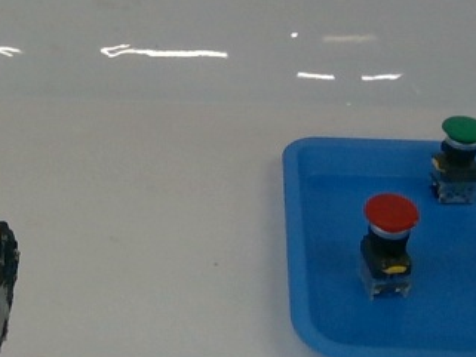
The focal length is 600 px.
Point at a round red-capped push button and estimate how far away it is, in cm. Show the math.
Position in the image: (392, 214)
Edge pixels: (368, 201), (415, 224)
Size in the image = √((415 - 368)² + (224 - 201)²) = 52 px
True size ≈ 3.6 cm
Depth = focal length · true size / size in the image = 600 · 3.6 / 52 = 41.5 cm
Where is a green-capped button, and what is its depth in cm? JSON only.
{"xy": [464, 129], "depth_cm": 52.2}
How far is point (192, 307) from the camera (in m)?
0.455
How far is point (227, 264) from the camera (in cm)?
49.2
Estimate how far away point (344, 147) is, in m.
0.586
